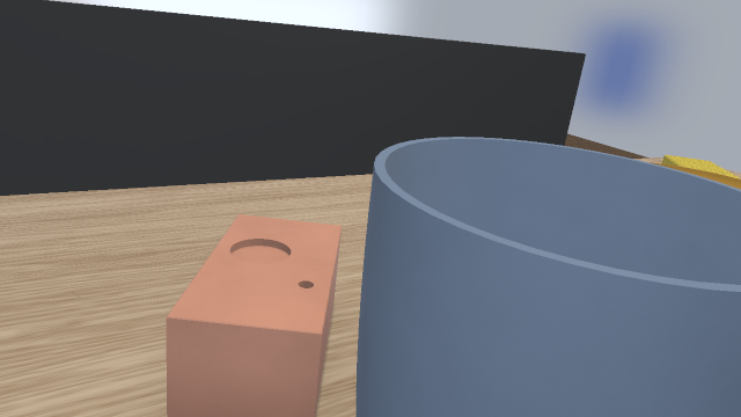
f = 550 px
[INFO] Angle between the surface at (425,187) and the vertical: 1 degree
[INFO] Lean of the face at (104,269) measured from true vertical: 90 degrees
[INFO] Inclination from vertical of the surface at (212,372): 0 degrees
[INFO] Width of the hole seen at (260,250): 3.4 cm
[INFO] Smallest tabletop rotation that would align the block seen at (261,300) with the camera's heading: 1 degree
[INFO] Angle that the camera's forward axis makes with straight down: 71 degrees
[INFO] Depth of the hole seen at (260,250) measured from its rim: 0.5 cm
